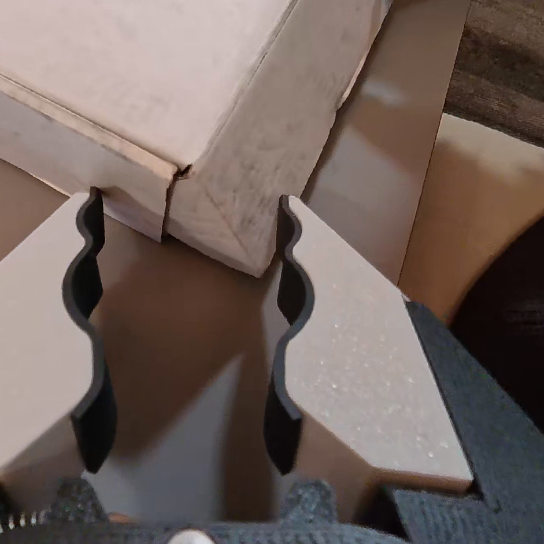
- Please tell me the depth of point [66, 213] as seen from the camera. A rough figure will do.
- Maybe 11 cm.
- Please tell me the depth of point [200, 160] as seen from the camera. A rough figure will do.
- Maybe 12 cm.
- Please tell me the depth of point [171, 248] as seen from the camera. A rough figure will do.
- Maybe 17 cm.
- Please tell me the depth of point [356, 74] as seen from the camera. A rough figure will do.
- Maybe 20 cm.
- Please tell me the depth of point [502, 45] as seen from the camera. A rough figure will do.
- Maybe 130 cm.
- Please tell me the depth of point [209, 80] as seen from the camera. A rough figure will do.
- Maybe 12 cm.
